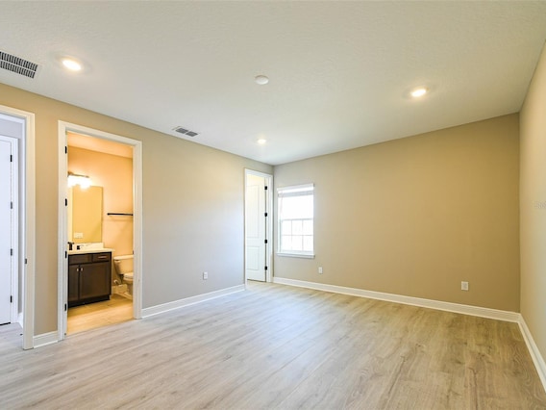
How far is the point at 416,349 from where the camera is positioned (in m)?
2.93

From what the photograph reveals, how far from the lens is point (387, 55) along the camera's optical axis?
2372 mm

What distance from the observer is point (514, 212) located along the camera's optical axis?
3.78m

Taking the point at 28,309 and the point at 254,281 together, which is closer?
the point at 28,309

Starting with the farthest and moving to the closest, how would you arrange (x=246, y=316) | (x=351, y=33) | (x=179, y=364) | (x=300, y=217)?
1. (x=300, y=217)
2. (x=246, y=316)
3. (x=179, y=364)
4. (x=351, y=33)

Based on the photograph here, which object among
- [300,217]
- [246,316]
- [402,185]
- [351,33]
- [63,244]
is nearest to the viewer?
[351,33]

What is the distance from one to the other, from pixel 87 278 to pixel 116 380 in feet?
8.87

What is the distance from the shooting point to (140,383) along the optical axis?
224cm

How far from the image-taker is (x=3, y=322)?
3.53 metres

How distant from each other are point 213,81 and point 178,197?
2171mm

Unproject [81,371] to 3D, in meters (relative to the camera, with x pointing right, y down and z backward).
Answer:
(-1.68, 1.45, -2.40)

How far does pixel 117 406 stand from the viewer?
6.38 ft

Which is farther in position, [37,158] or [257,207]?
[257,207]

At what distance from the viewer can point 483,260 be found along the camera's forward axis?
3981 mm

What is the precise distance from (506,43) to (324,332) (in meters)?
3.19

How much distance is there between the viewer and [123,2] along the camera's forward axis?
1754 mm

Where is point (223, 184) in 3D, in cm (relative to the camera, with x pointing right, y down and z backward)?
(-92, -38, -516)

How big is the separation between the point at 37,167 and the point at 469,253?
547 cm

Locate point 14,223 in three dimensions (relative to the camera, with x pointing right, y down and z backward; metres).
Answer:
(-3.51, 0.25, -3.69)

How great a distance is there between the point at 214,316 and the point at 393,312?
101 inches

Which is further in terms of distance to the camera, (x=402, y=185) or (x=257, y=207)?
(x=257, y=207)

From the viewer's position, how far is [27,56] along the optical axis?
228 centimetres

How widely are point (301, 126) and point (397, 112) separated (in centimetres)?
123
